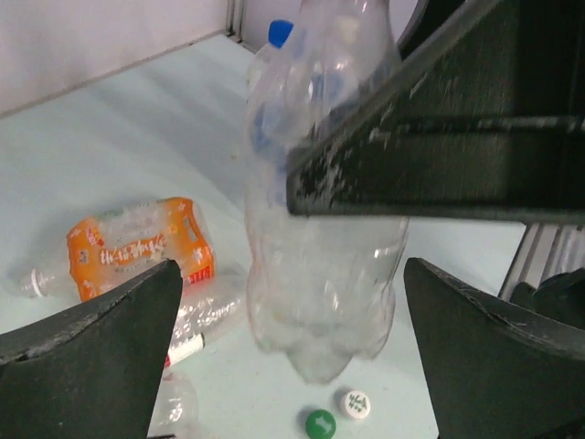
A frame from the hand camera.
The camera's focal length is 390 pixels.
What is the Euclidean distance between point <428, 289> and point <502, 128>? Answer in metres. 0.049
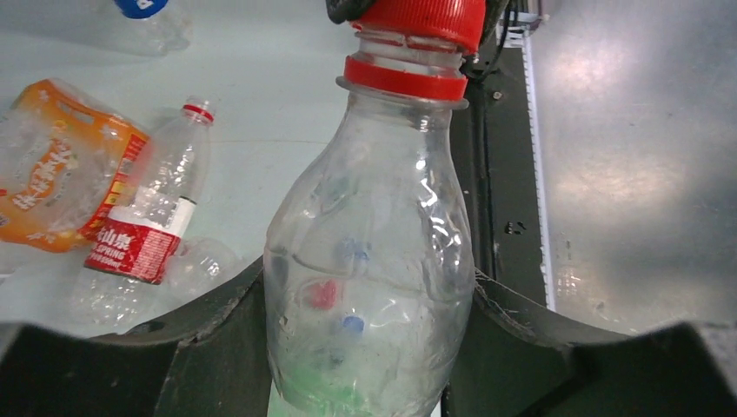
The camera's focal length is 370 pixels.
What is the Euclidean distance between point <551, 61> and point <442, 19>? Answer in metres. 0.486
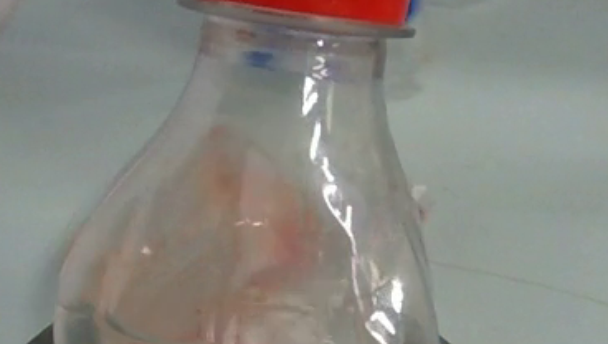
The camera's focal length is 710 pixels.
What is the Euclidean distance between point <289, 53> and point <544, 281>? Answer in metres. 0.344
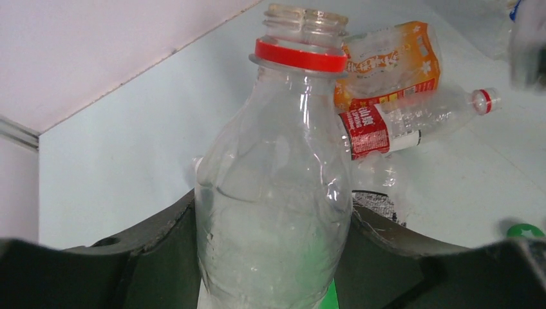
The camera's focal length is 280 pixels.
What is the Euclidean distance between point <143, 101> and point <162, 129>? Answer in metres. 0.099
